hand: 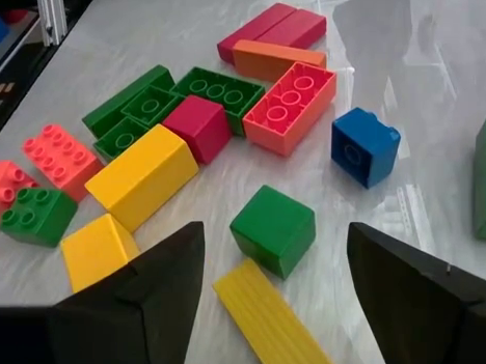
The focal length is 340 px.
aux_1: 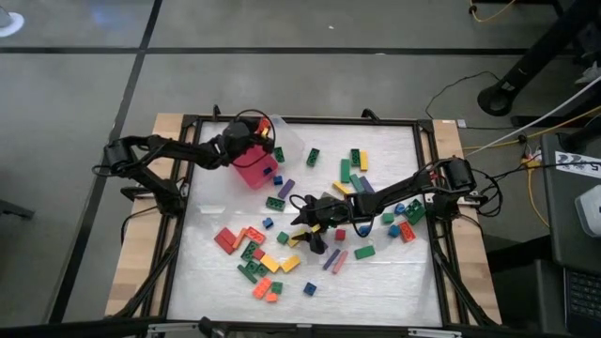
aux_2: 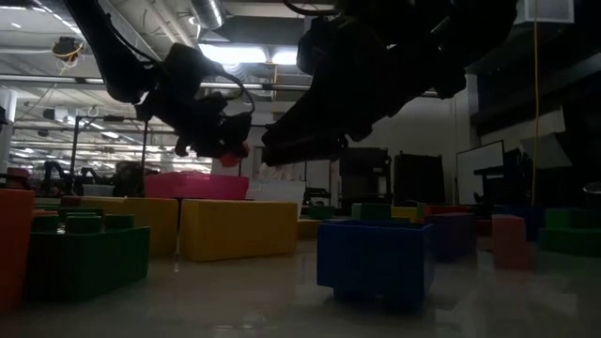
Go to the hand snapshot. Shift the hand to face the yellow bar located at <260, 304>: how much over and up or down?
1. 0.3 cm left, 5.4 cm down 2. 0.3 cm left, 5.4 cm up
1.
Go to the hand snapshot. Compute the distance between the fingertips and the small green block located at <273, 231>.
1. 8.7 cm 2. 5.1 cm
2.
